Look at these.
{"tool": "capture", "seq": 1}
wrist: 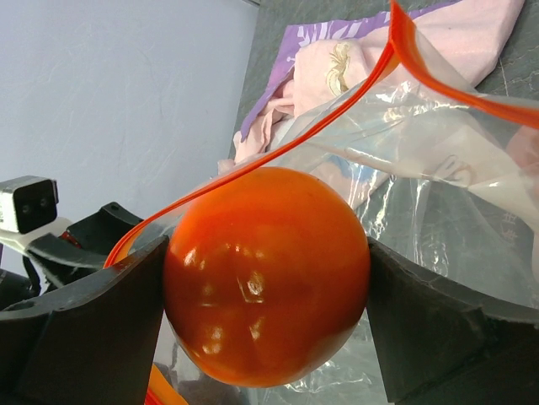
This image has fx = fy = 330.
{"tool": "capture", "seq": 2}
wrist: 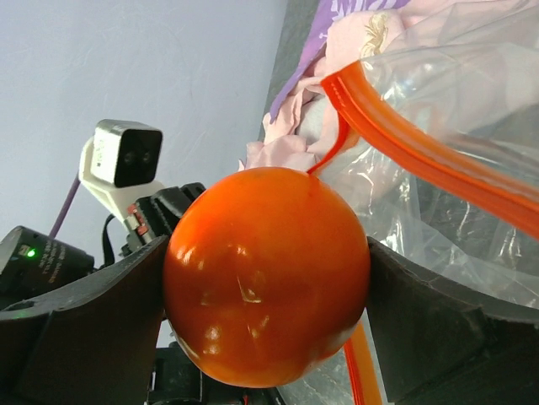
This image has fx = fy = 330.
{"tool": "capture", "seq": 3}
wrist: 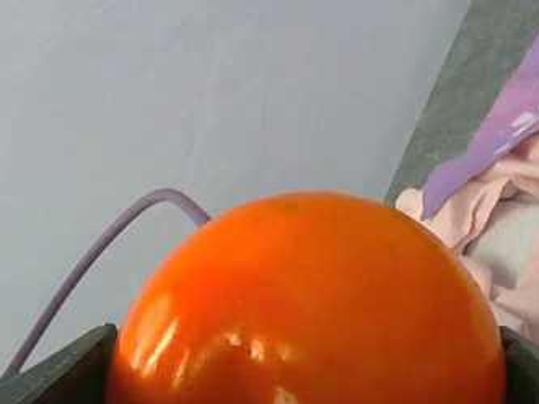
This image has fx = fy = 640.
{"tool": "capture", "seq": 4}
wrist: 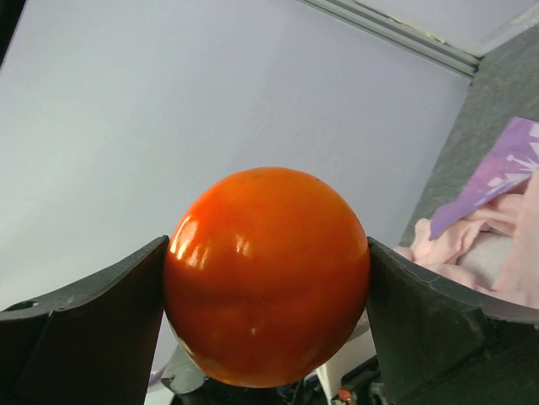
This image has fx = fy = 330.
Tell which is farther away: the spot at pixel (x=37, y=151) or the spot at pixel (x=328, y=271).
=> The spot at pixel (x=37, y=151).
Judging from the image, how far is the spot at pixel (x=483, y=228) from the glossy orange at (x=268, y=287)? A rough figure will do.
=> 38 cm.
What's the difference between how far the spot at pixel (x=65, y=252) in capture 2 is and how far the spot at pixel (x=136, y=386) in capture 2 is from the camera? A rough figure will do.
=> 12 cm.
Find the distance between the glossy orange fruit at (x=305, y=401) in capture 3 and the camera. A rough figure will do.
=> 10 cm.
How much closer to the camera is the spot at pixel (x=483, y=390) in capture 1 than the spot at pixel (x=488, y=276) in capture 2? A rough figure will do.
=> 13 cm.
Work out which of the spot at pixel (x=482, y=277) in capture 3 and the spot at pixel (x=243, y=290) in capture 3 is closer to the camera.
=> The spot at pixel (x=243, y=290) in capture 3.
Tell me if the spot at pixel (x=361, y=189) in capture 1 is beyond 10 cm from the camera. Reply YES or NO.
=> YES.
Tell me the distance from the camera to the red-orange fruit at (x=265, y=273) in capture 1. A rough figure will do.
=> 10 cm.
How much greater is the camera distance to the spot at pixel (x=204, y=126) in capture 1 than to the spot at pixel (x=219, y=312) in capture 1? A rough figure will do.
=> 65 cm.
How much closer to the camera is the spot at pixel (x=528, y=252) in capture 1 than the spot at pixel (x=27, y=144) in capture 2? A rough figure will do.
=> 44 cm.
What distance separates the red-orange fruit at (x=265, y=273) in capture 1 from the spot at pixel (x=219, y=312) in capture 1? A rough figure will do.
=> 2 cm.
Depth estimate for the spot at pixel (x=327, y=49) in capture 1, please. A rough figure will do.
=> 33 cm.
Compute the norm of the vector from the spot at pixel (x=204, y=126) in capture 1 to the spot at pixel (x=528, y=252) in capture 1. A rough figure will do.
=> 67 cm.
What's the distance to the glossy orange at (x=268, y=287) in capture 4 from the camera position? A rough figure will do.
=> 10 cm.
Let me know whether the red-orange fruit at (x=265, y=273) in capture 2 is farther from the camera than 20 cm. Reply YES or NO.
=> NO.
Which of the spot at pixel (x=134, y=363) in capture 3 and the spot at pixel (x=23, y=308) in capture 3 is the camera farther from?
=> The spot at pixel (x=23, y=308) in capture 3.
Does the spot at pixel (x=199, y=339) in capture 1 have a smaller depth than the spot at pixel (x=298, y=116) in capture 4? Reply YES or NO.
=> YES.
